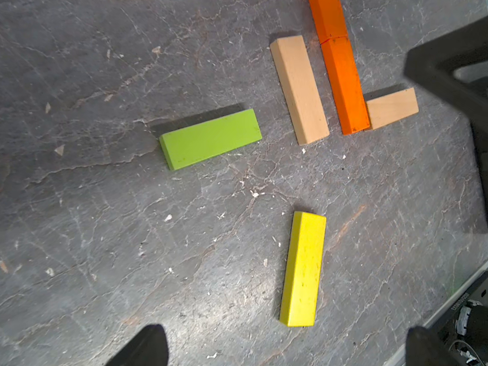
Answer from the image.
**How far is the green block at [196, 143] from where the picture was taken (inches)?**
about 8.5 inches

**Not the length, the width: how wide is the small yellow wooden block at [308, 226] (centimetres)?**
about 3.1 centimetres

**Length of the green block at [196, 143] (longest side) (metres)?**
about 0.075 metres

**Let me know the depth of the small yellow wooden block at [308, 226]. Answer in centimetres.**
about 26.6 centimetres

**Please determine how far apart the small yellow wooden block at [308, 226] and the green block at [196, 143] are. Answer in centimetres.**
about 11.7 centimetres

